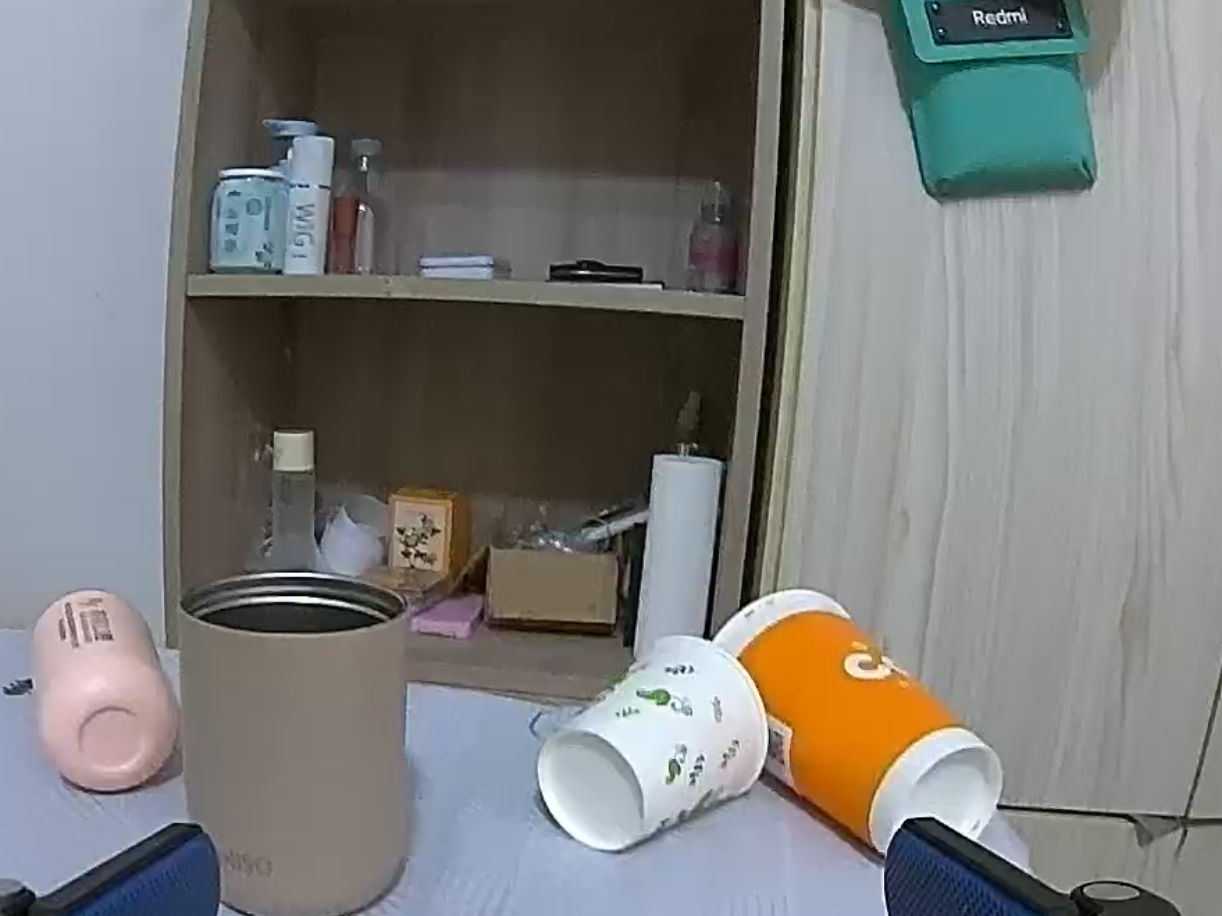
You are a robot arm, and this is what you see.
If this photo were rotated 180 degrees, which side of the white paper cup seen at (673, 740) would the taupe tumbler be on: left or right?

Right

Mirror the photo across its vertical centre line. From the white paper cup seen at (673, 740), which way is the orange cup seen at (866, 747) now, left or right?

Left

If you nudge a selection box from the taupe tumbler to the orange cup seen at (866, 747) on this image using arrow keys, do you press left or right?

Right

